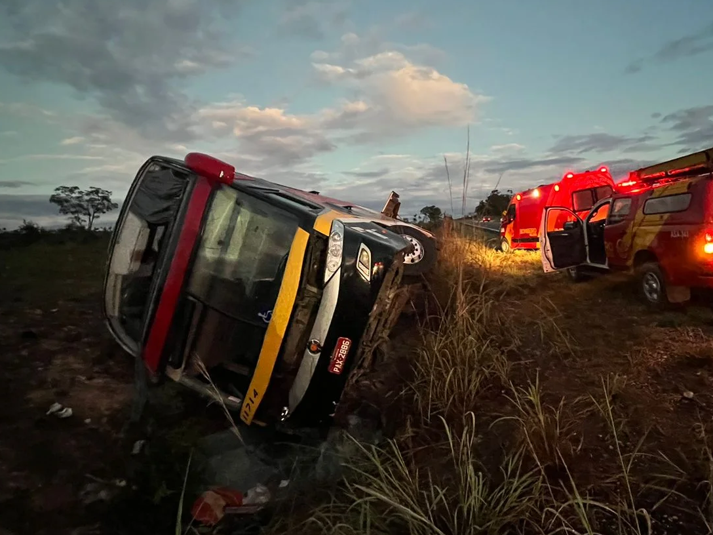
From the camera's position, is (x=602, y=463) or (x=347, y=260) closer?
(x=602, y=463)

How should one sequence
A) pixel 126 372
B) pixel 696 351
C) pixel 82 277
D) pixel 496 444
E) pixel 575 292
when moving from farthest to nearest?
pixel 82 277
pixel 575 292
pixel 126 372
pixel 696 351
pixel 496 444

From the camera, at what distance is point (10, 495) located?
327cm

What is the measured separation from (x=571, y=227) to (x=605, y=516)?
6.91 meters

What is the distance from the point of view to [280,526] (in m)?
2.62

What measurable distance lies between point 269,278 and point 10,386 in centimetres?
251

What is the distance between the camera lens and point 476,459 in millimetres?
2721

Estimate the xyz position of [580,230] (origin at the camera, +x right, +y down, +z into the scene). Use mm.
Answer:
(3728, -614, 8231)

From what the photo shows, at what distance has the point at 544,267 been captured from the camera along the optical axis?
29.3 feet

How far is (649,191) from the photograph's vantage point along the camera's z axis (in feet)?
21.5

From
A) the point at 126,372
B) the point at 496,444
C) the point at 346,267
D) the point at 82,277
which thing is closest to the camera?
the point at 496,444

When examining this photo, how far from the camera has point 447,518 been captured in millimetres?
2135

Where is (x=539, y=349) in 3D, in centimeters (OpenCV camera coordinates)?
(166, 74, 449)

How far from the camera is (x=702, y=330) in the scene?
193 inches

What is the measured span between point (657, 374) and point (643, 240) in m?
3.18

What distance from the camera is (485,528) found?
2.04 meters

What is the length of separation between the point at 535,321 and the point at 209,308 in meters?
3.17

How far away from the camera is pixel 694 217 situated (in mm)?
5348

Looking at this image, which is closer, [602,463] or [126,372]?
[602,463]

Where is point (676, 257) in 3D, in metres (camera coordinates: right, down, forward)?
(3.72, -0.12, 5.63)

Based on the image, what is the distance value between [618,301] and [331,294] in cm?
479

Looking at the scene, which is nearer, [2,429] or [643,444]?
[643,444]

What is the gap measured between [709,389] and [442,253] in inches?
166
